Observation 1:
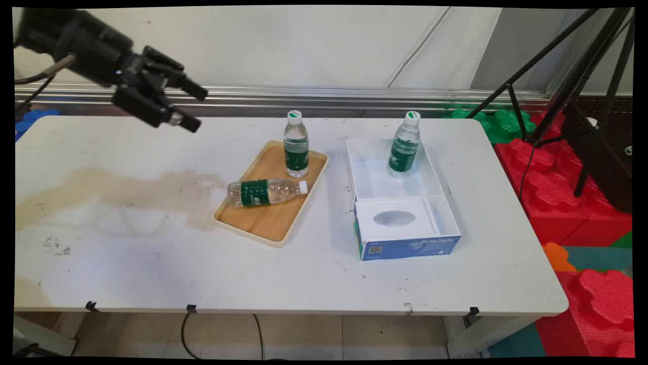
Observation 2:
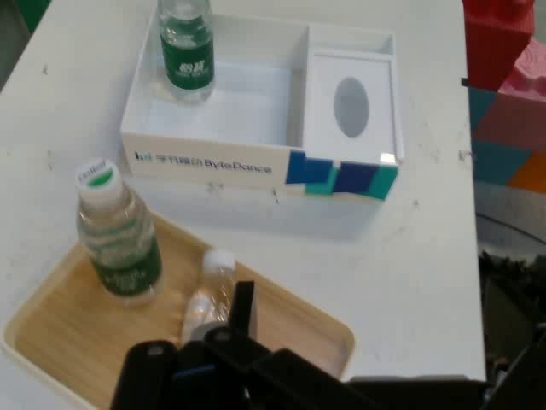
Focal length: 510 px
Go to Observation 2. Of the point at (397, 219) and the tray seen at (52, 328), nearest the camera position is the tray seen at (52, 328).
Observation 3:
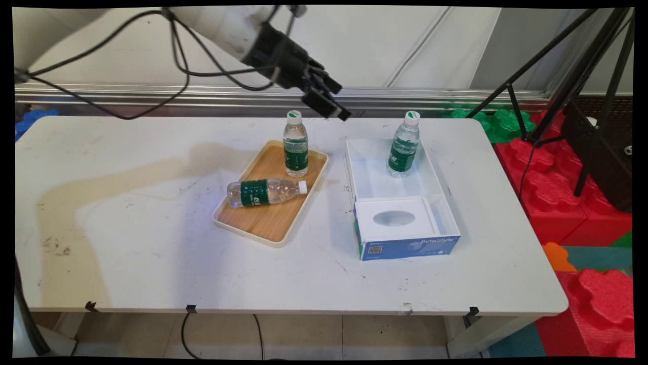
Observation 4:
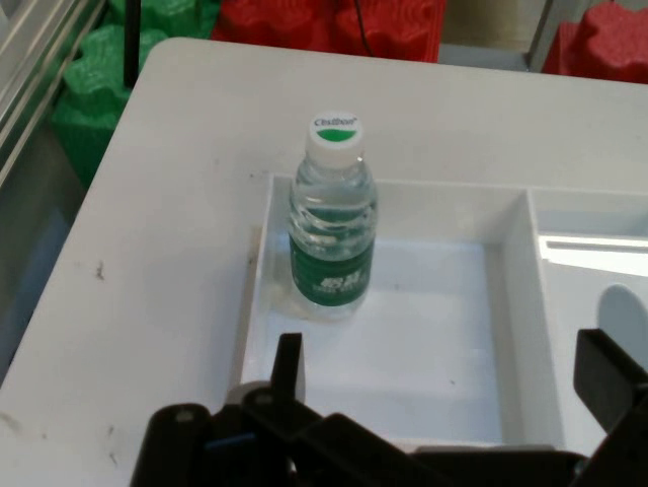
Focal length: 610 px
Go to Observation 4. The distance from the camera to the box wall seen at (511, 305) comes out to 47.8 cm.
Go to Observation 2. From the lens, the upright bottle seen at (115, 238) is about 41.2 cm away.
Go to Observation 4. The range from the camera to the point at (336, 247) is 39.3 cm.
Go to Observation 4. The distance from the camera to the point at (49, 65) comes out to 69.4 cm.
